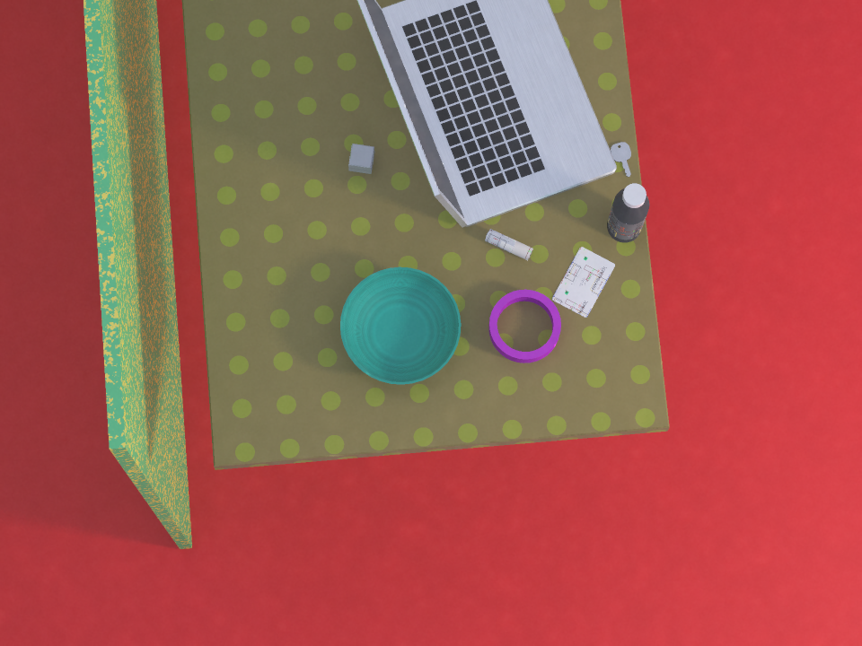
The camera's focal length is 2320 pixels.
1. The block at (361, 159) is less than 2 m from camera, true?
no
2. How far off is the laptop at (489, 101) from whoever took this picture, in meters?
Close to 3.20 m.
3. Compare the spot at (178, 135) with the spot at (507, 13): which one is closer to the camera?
The spot at (507, 13), by the look of it.
